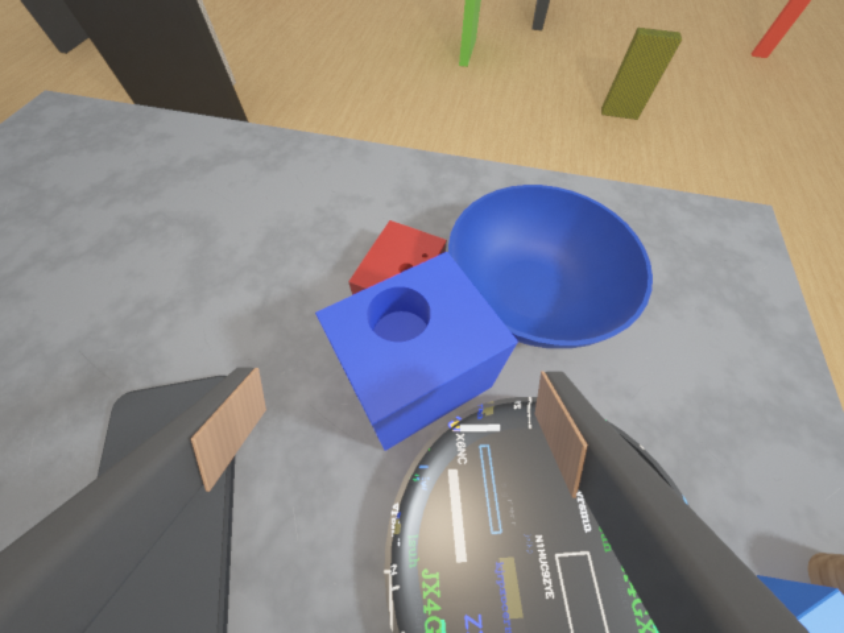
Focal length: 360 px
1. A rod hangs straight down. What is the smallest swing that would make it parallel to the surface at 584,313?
54 deg.
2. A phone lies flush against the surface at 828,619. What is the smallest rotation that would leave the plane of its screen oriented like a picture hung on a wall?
90 deg.
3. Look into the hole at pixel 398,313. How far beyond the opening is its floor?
2.7 centimetres.
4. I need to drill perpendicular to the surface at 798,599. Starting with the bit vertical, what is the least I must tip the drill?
90 deg.
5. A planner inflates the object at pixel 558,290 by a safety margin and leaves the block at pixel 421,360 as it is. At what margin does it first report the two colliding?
0.4 centimetres.
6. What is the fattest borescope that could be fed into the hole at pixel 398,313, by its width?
3.3 centimetres.
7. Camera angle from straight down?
29 deg.
